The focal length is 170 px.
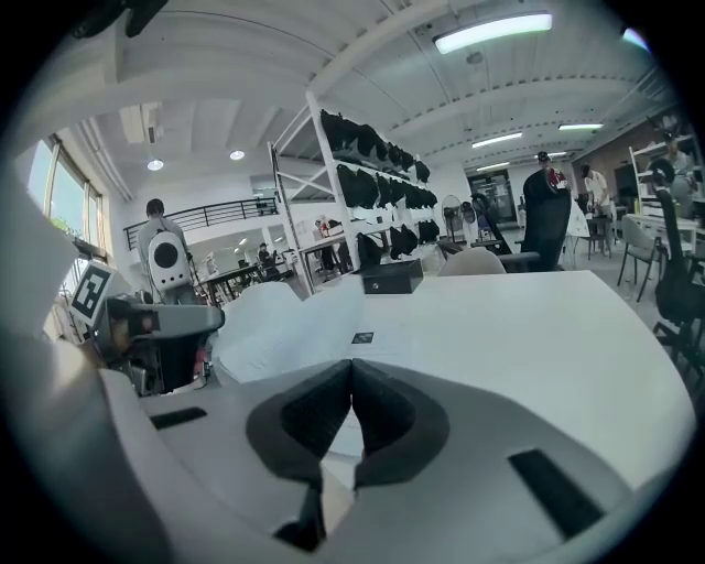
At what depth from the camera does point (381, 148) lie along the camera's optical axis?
1.153 m

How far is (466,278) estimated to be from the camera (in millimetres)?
468

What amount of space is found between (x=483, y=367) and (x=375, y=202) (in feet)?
3.526

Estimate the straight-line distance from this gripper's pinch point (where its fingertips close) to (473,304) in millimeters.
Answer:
355

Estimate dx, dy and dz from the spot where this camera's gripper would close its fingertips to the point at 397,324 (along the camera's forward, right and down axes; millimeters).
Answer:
(242, 106, 45)

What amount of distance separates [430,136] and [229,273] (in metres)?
4.299

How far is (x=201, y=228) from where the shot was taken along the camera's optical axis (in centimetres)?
422.5

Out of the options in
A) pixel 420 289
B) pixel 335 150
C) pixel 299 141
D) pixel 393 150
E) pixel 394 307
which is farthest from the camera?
pixel 393 150

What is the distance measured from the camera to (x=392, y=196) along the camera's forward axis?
1209 mm

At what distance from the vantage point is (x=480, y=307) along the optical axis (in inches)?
11.83

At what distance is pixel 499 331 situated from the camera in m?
0.221

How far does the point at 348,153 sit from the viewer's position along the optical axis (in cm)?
101.9

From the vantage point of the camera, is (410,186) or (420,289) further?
(410,186)

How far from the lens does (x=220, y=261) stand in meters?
1.458

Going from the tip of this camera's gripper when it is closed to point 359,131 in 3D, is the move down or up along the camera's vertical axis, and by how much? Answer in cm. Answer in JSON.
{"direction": "up", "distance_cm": 106.5}

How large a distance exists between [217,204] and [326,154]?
19.797ft

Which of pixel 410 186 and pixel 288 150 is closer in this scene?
pixel 288 150

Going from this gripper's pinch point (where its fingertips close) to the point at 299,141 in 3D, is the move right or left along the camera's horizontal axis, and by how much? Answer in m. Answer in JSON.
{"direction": "left", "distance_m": 0.400}

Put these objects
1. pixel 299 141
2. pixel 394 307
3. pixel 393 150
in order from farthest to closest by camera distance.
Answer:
1. pixel 393 150
2. pixel 299 141
3. pixel 394 307

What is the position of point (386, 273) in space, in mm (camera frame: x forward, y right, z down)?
(525, 110, -19)

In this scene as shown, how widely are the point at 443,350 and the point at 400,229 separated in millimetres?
1167

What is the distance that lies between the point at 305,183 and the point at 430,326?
1.089 meters

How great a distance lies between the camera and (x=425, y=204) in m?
1.827

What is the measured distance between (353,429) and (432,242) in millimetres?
2144

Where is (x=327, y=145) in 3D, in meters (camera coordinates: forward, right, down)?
(0.799, -0.138, -0.767)

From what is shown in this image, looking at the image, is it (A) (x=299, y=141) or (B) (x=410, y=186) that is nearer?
(A) (x=299, y=141)

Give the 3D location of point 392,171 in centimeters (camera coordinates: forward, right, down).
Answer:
(154.0, 42.9, -113.7)
